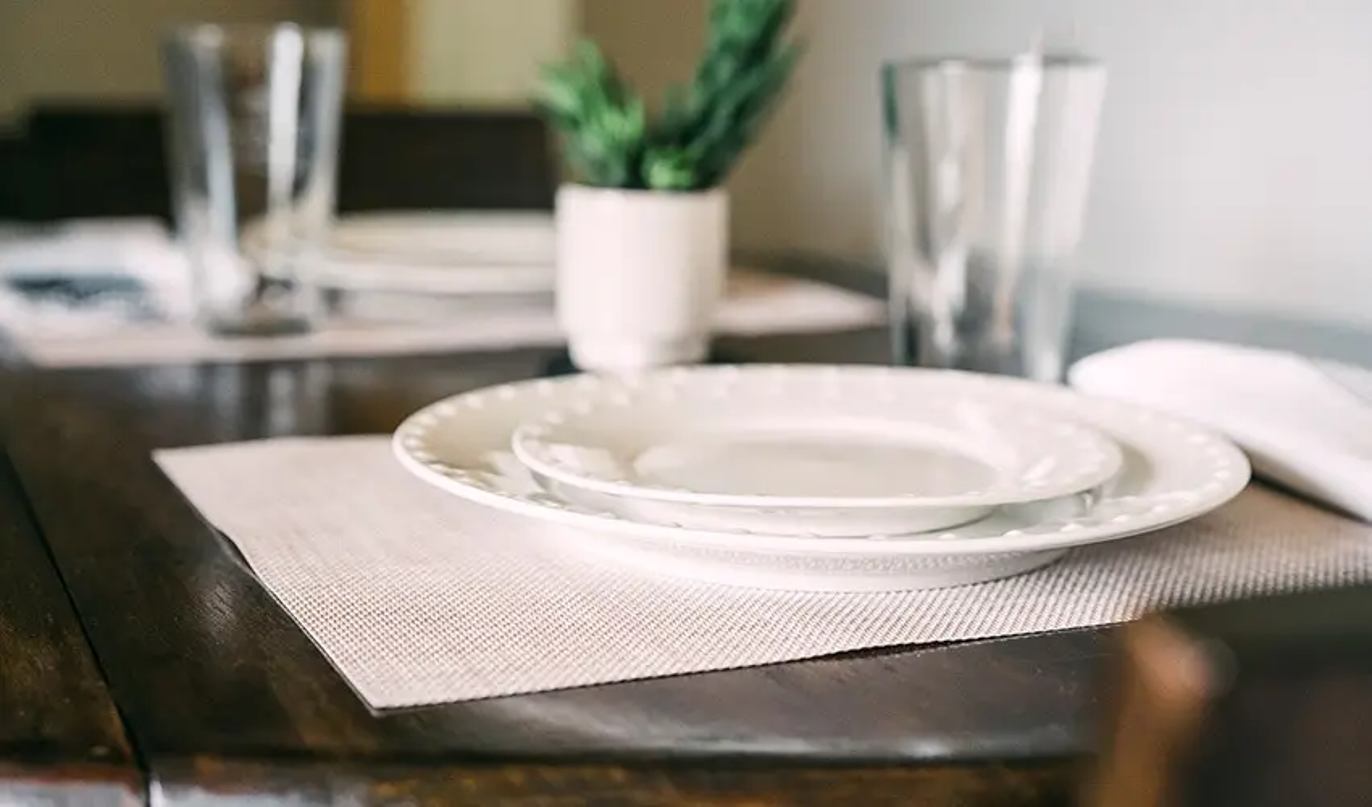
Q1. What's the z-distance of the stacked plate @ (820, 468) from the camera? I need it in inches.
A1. 30.3 inches

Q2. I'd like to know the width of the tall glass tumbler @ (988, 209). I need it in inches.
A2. 3.2 inches

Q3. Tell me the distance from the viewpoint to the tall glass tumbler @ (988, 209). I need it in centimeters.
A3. 95.7 centimeters

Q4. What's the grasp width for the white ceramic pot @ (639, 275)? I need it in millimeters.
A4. 71 millimeters

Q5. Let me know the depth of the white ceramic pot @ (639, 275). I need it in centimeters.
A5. 97.7 centimeters

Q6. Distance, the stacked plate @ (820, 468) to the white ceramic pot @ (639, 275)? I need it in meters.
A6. 0.231 meters

